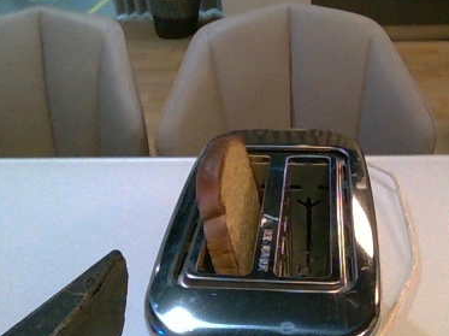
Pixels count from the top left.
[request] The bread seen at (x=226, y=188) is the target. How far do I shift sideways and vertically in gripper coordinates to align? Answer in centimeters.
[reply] 5.1 centimeters to the left, 12.3 centimeters down
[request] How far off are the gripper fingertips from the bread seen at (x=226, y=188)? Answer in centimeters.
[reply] 25.7 centimeters
